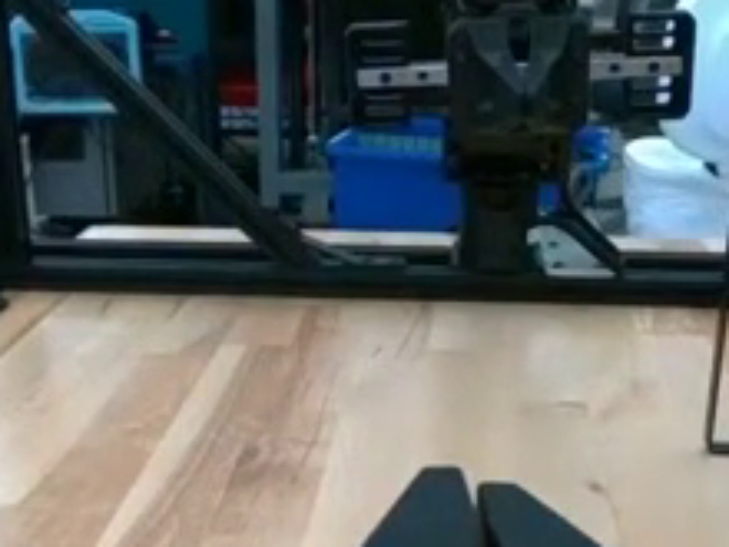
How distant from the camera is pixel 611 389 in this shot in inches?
24.11

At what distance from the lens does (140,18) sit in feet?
8.311

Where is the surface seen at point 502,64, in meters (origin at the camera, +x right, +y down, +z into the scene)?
(0.068, -0.102, 0.537)

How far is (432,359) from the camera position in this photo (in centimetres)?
65.3

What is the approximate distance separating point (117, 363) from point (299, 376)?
0.380 feet

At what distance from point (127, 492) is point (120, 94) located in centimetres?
34.4

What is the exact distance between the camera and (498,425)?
0.565 m

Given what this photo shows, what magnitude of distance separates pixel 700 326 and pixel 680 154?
1.340 metres

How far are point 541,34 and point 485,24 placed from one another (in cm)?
2.9

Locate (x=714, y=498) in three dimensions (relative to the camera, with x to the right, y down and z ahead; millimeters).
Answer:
(162, 105, 489)

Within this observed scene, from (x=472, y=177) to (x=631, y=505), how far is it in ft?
1.045

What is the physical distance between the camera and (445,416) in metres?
0.579

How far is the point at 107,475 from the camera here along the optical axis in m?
0.514

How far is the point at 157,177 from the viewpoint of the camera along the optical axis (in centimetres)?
293.5

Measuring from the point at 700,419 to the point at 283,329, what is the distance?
0.273 meters

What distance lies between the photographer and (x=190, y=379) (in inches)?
24.69

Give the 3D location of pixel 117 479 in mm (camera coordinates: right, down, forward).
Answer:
(-118, 99, 510)

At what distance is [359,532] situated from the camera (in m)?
0.462
